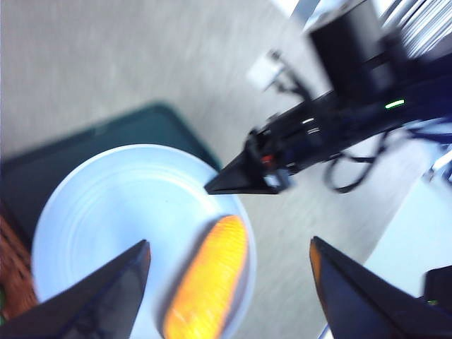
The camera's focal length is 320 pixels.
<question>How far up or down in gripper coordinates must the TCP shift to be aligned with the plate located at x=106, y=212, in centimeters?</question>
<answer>7.1 cm down</answer>
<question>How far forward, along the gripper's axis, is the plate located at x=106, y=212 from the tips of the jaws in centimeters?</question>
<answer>about 16.2 cm</answer>
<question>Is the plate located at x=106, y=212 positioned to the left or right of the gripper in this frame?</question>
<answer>left</answer>
